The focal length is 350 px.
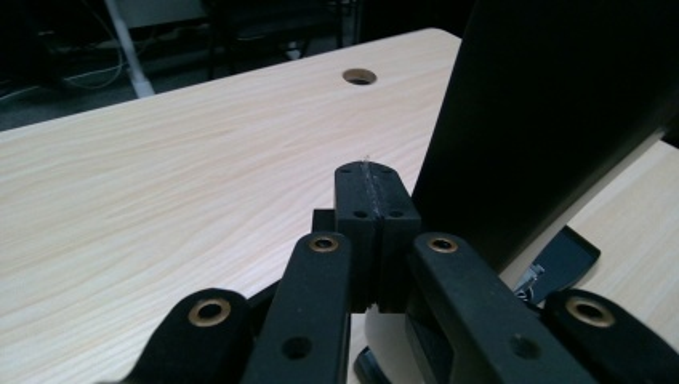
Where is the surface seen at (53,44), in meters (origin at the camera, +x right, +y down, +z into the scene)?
(-1.298, -0.674, 1.567)

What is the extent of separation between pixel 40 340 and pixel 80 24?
6.036 ft

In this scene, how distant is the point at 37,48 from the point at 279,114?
4.053 feet

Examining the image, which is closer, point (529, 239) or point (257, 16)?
point (529, 239)

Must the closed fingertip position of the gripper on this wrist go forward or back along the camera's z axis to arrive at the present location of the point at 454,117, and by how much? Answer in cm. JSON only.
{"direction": "back", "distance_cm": 2.5}

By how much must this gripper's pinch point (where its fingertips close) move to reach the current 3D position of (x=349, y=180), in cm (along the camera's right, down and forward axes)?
(-0.7, -0.6, 0.0)

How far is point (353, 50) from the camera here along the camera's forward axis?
21.89 inches

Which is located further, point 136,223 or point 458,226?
point 136,223

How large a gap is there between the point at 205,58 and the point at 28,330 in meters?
1.76

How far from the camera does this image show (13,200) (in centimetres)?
30.3

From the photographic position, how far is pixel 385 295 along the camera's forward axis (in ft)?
0.30

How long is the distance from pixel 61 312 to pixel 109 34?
1.83m

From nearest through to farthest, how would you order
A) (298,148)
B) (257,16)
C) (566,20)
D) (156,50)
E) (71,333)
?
(566,20) → (71,333) → (298,148) → (257,16) → (156,50)

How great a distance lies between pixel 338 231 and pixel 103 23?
195.9 centimetres

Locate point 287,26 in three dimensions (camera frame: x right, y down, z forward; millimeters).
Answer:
(-173, -550, 1147)

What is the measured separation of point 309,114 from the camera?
425 millimetres

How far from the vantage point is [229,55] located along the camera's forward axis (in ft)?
3.69

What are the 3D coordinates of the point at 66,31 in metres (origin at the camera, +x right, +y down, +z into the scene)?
(-1.226, -0.724, 1.548)

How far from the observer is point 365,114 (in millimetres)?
434

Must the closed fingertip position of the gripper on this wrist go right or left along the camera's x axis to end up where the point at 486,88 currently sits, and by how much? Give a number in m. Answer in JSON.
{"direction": "right", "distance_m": 0.022}

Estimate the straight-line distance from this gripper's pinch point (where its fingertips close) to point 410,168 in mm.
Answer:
269

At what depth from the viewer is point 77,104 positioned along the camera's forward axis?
4.607 ft

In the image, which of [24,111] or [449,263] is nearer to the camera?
[449,263]

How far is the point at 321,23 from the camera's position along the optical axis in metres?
1.19

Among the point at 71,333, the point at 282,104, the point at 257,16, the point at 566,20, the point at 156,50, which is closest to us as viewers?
the point at 566,20

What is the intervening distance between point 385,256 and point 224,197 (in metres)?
0.27

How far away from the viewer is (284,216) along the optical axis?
31.4 cm
